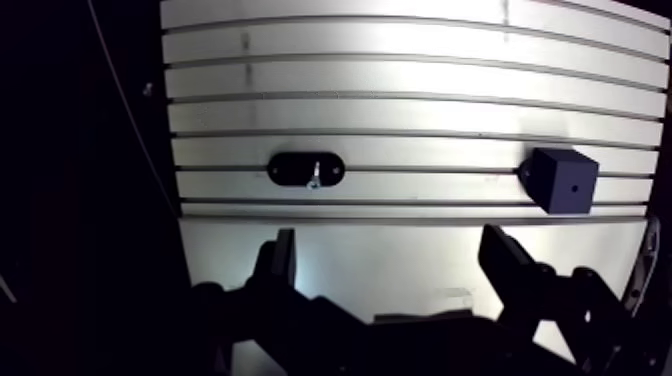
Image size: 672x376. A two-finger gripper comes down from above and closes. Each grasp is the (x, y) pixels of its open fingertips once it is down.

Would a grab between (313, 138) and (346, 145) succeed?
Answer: No

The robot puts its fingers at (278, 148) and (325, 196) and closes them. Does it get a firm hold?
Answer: Yes

